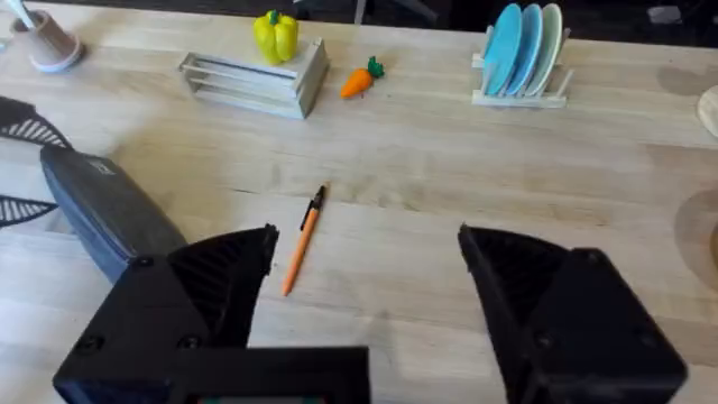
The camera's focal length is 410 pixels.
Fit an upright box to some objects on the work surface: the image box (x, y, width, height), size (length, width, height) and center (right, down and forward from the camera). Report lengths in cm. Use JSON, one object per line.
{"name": "white wooden crate", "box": [180, 38, 149, 81], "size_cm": [19.0, 10.1, 6.0], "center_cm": [-15.0, -18.7, 59.9]}
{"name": "orange toy carrot", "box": [340, 56, 44, 43], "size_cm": [7.3, 2.6, 2.8], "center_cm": [0.4, -17.5, 59.9]}

